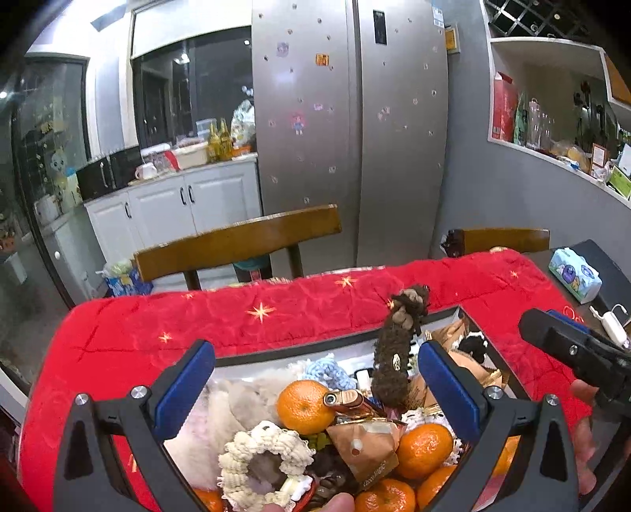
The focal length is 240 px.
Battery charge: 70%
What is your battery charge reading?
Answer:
70%
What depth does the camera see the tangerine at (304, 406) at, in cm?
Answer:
12.9 centimetres
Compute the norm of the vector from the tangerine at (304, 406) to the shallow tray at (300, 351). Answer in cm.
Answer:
8.0 centimetres
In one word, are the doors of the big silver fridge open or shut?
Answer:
Shut
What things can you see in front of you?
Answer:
Tangerines, scrunchie, tray, red tablecloth, chairs, fridge, cabinets
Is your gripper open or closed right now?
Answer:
It's open
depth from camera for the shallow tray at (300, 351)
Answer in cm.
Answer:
20.8 centimetres
